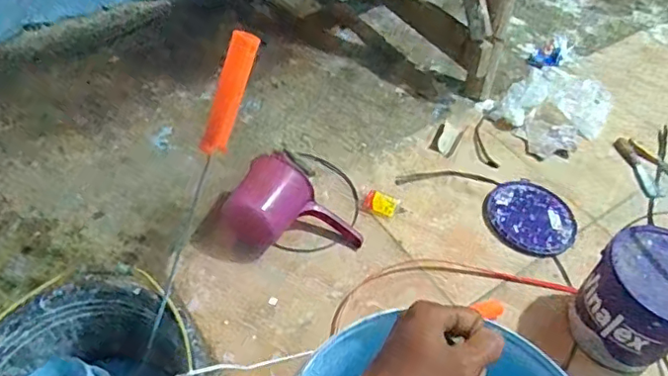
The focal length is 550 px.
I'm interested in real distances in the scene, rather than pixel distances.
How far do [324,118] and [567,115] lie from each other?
23.38 inches

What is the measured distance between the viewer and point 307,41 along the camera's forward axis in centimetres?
151.7

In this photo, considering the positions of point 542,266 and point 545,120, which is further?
point 545,120

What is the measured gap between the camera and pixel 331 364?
1.726 feet

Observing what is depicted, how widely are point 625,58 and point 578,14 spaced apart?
0.245 metres

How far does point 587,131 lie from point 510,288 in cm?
53.3

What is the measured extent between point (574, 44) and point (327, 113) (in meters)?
0.802

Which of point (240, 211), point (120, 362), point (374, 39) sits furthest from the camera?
point (374, 39)

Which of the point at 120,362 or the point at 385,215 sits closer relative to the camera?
the point at 120,362

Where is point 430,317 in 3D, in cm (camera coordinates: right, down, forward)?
(7.1, 9.5, 40.7)

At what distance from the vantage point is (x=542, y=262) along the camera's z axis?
3.509ft

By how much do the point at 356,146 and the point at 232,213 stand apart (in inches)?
14.41

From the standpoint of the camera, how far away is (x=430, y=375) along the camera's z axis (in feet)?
1.263

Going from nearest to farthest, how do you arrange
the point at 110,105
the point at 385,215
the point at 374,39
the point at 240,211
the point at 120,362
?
the point at 120,362, the point at 240,211, the point at 385,215, the point at 110,105, the point at 374,39

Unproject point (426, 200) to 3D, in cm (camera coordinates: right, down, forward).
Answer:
(19.1, 2.6, 113.9)

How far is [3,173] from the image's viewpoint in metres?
1.069

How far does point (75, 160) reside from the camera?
3.673ft

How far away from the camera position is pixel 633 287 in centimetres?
83.4

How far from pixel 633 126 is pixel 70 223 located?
1.286 metres

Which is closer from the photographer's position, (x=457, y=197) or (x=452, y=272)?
(x=452, y=272)

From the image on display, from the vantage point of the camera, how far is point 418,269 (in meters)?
1.025

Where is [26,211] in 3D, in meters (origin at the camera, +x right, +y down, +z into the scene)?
(-0.573, 0.043, 1.024)

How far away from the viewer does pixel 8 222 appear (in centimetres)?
100.5
